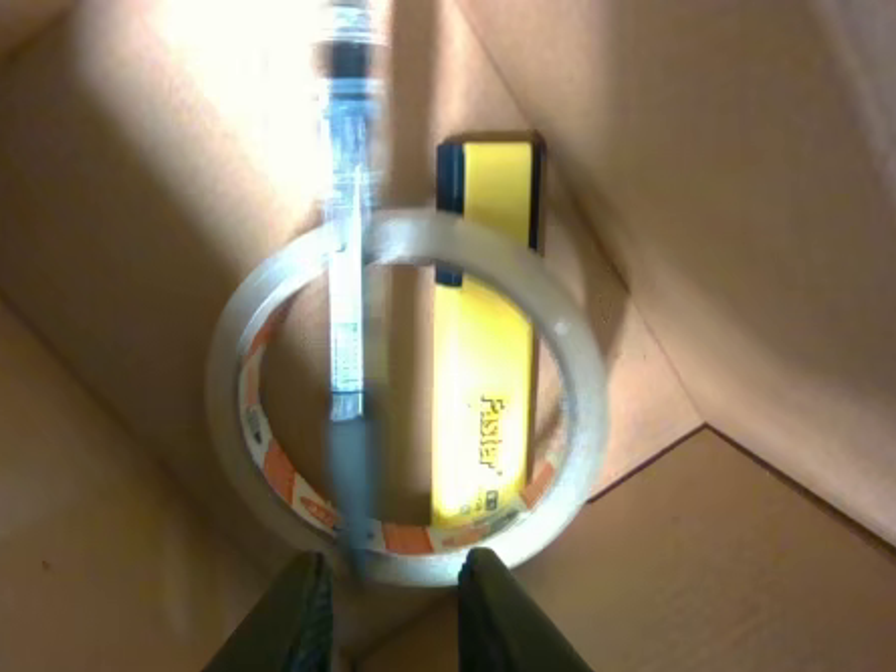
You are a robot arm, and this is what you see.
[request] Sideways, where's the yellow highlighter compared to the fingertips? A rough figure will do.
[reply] Right 22 mm.
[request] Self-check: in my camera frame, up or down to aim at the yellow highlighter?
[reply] Up.
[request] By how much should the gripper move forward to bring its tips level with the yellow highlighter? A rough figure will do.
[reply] Approx. 81 mm.
